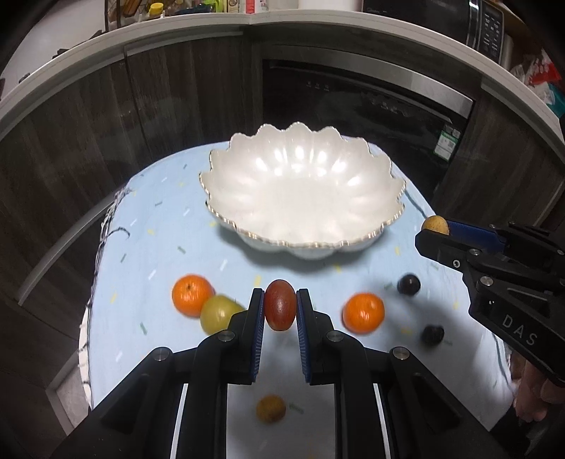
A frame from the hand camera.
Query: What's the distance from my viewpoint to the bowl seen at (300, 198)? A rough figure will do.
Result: 327 mm
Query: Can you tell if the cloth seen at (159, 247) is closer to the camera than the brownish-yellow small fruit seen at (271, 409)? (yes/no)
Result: No
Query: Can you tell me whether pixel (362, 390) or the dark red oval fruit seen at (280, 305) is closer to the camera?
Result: Pixel (362, 390)
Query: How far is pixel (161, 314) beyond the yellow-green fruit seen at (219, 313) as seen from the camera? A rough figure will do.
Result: 35 mm
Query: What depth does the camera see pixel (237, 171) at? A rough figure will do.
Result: 335 mm
